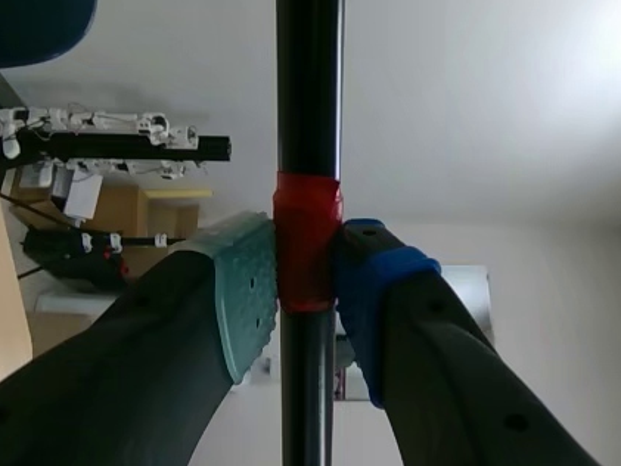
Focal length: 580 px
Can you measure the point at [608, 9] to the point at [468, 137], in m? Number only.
0.69

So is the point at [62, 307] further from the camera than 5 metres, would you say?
No

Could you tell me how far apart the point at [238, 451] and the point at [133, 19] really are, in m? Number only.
1.75

